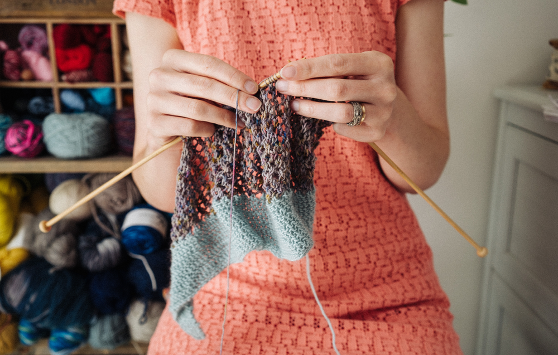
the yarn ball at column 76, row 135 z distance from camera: 0.834 metres
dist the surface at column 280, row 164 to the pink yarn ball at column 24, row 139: 0.580 metres
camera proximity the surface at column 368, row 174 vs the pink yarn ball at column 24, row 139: the surface at column 368, row 174
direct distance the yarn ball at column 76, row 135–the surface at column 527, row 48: 0.772 metres
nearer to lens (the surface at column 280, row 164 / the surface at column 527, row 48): the surface at column 280, row 164
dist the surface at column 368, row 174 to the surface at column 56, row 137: 0.561 metres
